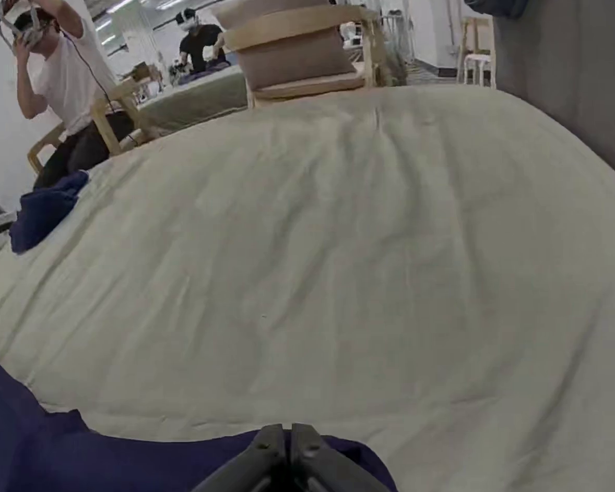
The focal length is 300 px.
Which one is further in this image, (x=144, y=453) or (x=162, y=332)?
(x=162, y=332)

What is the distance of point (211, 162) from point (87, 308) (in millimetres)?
293

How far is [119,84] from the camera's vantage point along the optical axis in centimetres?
99.2

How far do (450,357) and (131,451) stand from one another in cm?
19.3

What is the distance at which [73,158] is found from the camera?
921mm

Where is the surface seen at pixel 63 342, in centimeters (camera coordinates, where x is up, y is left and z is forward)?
(-8.3, 23.7, 21.2)

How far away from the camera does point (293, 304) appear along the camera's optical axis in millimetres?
196

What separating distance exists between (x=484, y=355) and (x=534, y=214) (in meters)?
0.160

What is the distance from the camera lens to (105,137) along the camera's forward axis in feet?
3.066

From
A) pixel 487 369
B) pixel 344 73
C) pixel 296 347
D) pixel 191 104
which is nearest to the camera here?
pixel 487 369

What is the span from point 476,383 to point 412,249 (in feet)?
0.358

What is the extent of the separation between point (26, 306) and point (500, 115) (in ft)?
2.584

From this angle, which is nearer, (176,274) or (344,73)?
(176,274)

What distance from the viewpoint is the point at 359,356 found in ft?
0.519

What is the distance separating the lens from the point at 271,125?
1.753ft

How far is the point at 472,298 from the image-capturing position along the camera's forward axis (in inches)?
6.76

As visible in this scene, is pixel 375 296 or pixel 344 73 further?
pixel 344 73

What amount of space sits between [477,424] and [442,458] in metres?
0.025

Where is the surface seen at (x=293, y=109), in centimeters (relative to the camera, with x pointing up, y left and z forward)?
(29.7, 2.6, 60.6)

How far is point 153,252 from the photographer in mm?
284

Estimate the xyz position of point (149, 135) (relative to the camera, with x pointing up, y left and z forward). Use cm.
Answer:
(54.2, 71.4, 120.7)

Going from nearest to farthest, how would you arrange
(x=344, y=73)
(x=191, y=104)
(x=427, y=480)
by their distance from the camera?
(x=427, y=480), (x=344, y=73), (x=191, y=104)

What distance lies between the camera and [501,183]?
0.263m
